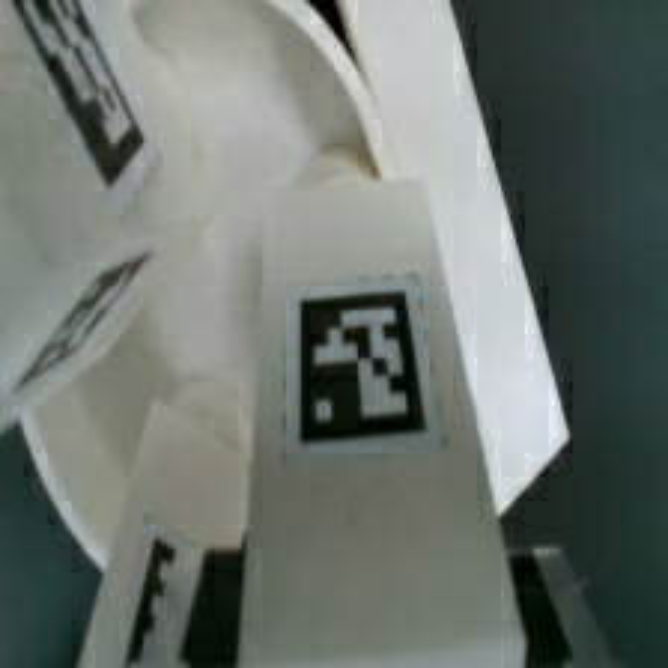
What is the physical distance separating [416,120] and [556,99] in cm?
5.9

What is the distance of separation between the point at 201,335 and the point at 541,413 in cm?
10.0

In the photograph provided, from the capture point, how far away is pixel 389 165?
0.112m

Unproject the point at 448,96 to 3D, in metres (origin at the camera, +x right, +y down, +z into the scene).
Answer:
(0.025, -0.030, 0.109)

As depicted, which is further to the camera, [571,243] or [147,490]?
[571,243]

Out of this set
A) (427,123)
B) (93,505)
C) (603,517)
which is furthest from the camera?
(603,517)

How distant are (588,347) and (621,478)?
36 millimetres

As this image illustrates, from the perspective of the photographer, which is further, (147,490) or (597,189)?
(597,189)

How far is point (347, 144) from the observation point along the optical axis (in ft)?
0.420

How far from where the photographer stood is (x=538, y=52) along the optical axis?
0.139 meters

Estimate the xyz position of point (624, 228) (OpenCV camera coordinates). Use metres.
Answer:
(0.093, -0.018, 0.154)

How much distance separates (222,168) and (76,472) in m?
0.064

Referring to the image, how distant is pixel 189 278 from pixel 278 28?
0.162 ft

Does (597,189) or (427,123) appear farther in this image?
(597,189)

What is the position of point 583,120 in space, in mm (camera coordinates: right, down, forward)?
(75, -36, 145)

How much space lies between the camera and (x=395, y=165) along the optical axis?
4.41 inches

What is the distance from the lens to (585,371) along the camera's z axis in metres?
0.164

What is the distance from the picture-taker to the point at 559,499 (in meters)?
0.174

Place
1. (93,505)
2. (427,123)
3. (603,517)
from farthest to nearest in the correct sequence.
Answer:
(603,517) → (93,505) → (427,123)

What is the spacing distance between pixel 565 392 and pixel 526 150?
0.171 feet

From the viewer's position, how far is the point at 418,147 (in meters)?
0.111

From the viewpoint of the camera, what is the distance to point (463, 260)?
4.68 inches

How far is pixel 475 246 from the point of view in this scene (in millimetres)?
118
